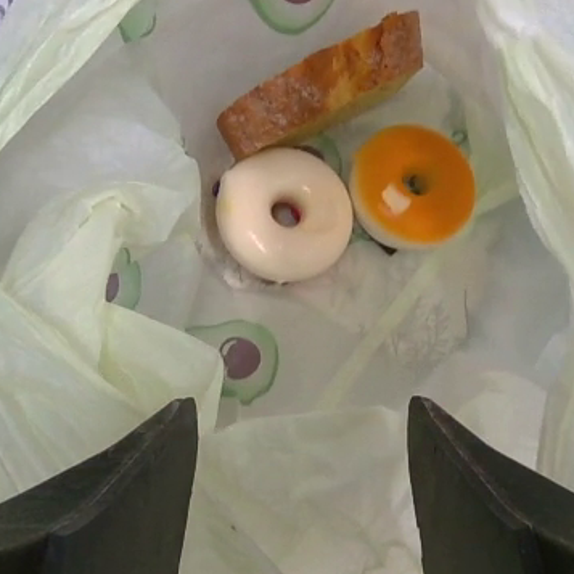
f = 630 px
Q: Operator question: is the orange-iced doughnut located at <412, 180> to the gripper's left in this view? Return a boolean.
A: False
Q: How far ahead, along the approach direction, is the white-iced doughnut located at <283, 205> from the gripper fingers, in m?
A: 0.174 metres.
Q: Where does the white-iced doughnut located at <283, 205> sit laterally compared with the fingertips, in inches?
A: Left 0.5 inches.
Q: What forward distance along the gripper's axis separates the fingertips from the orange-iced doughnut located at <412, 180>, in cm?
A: 18.9 centimetres.
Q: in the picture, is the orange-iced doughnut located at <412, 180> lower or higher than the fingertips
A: Higher.
